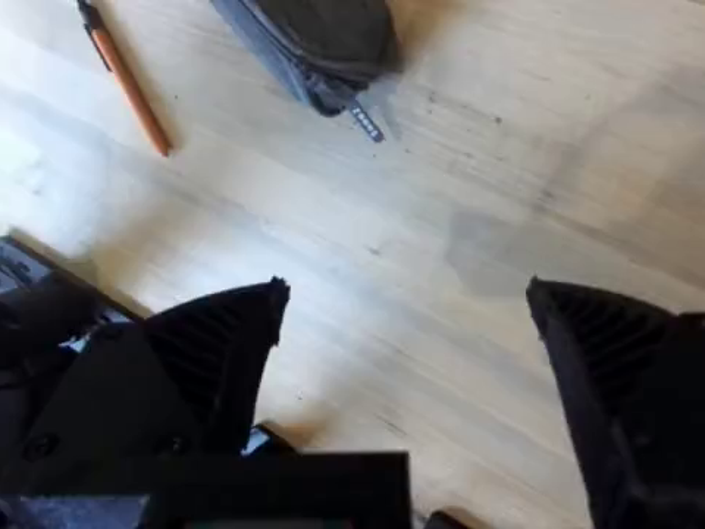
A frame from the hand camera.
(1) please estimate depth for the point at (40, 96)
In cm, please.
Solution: 50.5 cm
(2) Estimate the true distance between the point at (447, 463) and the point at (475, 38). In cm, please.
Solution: 30.1 cm
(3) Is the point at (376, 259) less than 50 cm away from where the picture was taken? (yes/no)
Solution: yes
